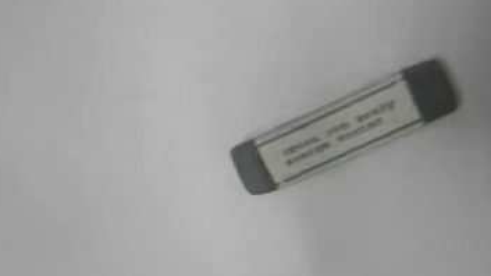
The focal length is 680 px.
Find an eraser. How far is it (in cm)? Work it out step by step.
Position in the image: (347, 127)
Edge pixels: (238, 173), (451, 80)
Size in the image = √((451 - 238)² + (173 - 80)²) = 232 px
Actual size ≈ 6.3 cm
Distance from the camera = focal length · actual size / size in the image = 680 · 6.3 / 232 = 18.5 cm
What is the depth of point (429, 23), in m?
0.18
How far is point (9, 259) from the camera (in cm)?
20.9
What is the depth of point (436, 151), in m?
0.19
